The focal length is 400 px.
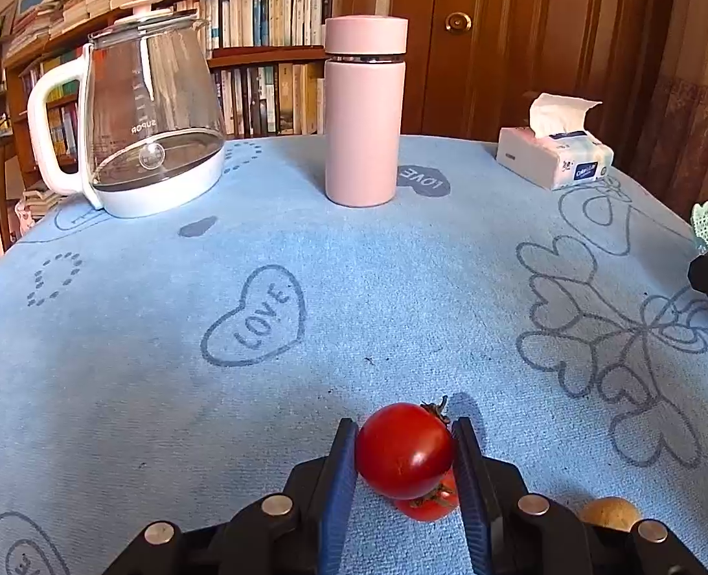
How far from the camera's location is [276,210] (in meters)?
0.329

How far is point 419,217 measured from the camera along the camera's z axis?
1.057 feet

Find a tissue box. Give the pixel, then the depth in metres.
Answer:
(554, 157), 0.371 metres

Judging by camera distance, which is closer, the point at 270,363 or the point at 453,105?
the point at 270,363

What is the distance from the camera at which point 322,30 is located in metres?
0.918

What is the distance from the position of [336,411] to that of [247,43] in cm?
114.9

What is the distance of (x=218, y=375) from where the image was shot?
0.193 metres

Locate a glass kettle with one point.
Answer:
(143, 114)

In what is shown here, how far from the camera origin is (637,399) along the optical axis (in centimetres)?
17.3

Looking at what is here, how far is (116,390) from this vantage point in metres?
0.181

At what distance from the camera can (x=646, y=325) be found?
221mm

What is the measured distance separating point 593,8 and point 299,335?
125.3 cm

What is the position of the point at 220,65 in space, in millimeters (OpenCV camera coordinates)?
(-402, -647, 985)

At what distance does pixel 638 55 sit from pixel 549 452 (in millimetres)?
1282

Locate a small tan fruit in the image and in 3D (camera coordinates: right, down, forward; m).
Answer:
(609, 513), at (0.095, 0.084, 0.110)

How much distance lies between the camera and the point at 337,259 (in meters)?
0.272

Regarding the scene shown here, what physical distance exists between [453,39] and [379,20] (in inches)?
37.38

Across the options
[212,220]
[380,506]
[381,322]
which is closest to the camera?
[380,506]

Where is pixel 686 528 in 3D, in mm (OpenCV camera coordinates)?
(152, 109, 109)

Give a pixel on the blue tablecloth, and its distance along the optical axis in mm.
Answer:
(344,263), 269 mm

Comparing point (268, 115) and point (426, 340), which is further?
point (268, 115)

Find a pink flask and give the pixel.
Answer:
[363, 114]

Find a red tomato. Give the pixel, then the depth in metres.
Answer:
[405, 449], 0.101 metres
